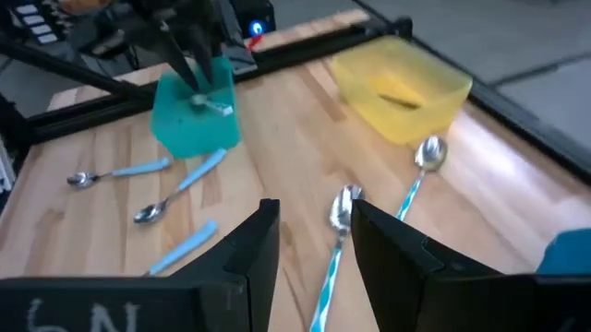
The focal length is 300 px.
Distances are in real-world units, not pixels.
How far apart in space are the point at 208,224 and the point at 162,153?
18.3 cm

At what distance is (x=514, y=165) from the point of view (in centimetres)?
37.9

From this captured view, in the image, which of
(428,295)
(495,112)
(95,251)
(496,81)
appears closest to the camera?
(428,295)

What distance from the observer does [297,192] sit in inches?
15.52

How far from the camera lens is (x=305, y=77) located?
586 millimetres

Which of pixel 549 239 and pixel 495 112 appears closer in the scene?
pixel 549 239

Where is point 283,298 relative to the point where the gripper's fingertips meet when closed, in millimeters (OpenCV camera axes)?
(-20, 117, 194)

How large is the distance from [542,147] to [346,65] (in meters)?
0.301

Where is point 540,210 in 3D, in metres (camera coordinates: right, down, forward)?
(0.276, 0.052, 0.333)

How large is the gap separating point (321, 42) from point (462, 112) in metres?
0.332

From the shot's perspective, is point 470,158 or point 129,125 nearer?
point 470,158

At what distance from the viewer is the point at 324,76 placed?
582 millimetres

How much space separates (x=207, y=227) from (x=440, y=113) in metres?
0.342

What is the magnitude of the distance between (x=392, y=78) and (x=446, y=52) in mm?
1944

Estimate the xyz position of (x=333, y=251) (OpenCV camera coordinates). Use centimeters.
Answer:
(4.3, 9.4, 32.5)

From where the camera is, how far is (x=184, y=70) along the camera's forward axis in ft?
0.981

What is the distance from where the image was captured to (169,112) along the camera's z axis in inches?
20.19

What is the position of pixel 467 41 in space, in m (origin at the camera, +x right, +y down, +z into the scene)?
(1.285, -0.911, 2.202)

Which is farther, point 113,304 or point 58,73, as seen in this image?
point 58,73

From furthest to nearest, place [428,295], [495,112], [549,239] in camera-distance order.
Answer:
[495,112] → [549,239] → [428,295]

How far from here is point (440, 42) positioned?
223.3 cm

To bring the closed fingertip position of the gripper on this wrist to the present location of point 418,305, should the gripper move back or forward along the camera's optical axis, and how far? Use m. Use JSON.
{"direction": "back", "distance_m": 0.044}

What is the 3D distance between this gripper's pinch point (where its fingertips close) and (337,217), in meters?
0.243

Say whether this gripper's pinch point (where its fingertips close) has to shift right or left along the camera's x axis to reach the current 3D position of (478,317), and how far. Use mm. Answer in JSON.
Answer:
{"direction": "right", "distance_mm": 19}

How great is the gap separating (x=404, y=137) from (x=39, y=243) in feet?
1.665

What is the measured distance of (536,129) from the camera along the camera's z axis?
39.8 centimetres

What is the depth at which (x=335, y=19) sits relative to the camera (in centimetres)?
74.6
